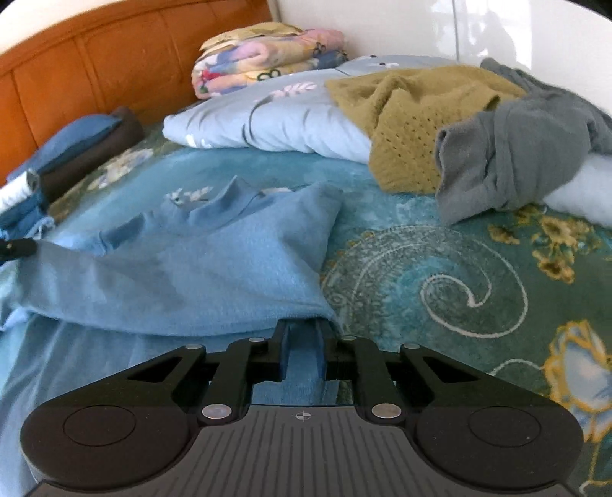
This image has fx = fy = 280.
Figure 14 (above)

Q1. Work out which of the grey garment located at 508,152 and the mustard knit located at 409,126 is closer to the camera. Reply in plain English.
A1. the grey garment

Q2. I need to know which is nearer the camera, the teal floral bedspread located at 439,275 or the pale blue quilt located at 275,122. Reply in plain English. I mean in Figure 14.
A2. The closer one is the teal floral bedspread.

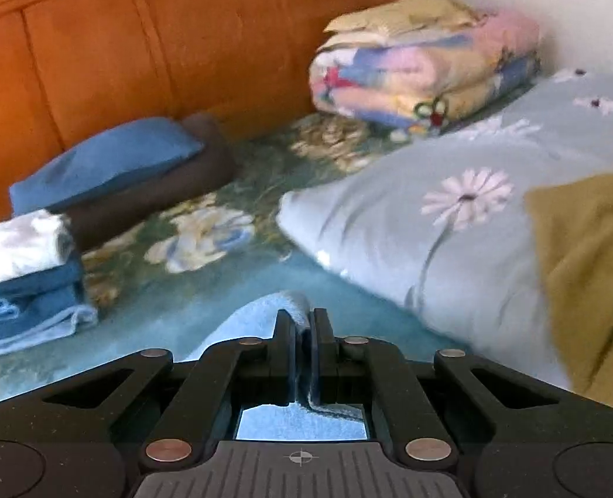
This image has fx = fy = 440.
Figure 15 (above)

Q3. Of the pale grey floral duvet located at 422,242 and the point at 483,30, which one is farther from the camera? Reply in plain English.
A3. The point at 483,30 is the more distant one.

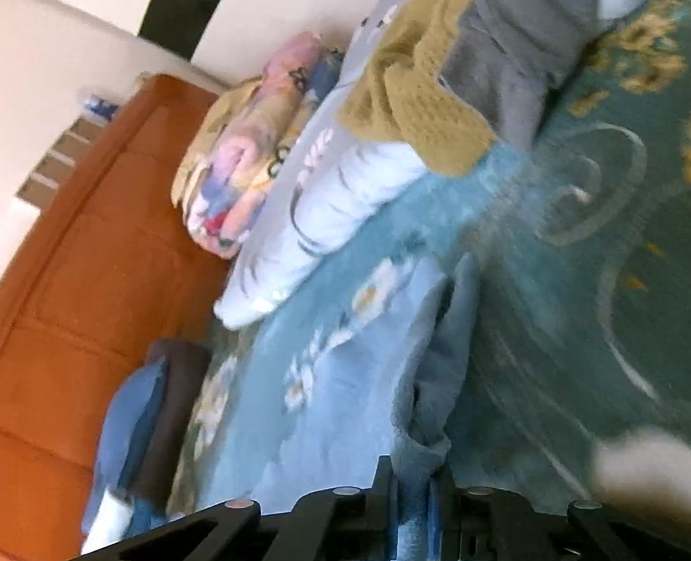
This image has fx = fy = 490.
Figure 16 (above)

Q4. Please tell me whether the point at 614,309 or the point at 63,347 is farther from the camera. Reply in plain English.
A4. The point at 63,347 lies farther out.

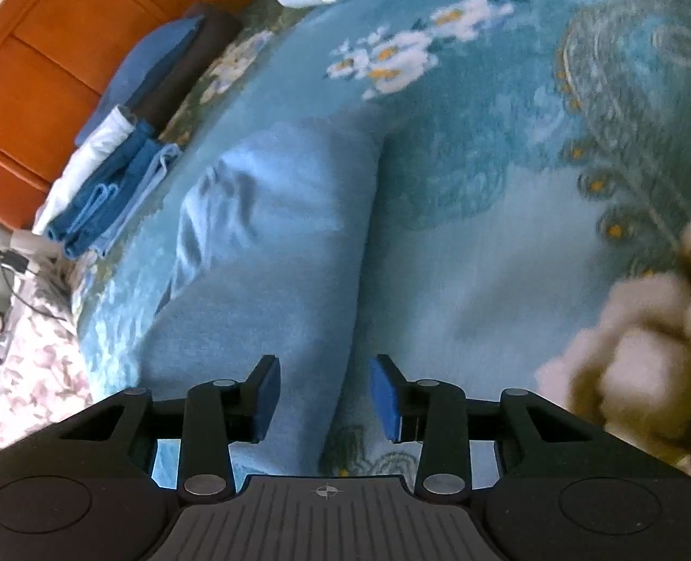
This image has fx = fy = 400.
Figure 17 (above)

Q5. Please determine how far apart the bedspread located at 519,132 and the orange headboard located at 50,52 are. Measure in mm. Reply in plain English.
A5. Best guess: 1076 millimetres.

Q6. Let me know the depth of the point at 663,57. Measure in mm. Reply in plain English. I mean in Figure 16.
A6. Its depth is about 218 millimetres.

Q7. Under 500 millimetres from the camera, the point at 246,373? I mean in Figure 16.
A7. no

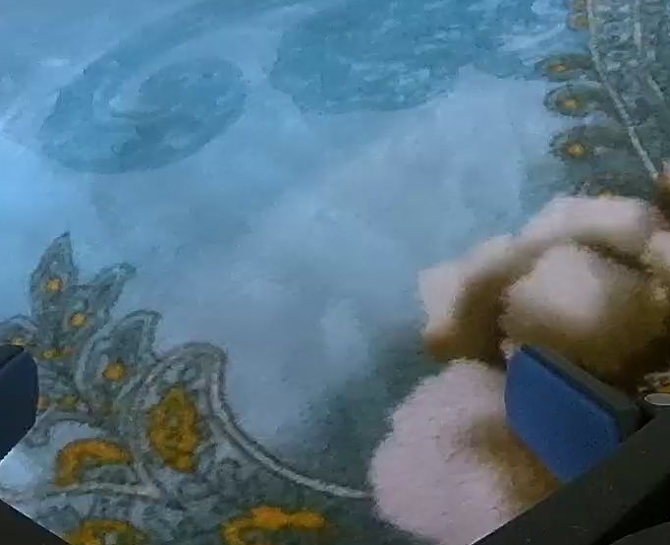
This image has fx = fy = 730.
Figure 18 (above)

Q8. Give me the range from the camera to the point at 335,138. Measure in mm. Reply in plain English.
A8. 276 millimetres from the camera.

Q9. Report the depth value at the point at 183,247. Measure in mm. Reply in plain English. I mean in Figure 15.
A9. Close to 722 millimetres.

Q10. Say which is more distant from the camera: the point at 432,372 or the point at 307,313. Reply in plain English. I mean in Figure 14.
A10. The point at 307,313, it's more distant.

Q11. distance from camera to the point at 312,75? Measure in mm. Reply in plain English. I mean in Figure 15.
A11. It's about 1125 millimetres away.

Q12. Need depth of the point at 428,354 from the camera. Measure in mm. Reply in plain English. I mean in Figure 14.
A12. Somewhere near 82 millimetres.

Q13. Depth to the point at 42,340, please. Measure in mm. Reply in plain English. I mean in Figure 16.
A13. Roughly 1047 millimetres.

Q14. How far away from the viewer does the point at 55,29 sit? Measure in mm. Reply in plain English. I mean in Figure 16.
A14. I'd say 1618 millimetres.

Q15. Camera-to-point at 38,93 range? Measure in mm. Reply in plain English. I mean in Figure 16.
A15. Approximately 1483 millimetres.

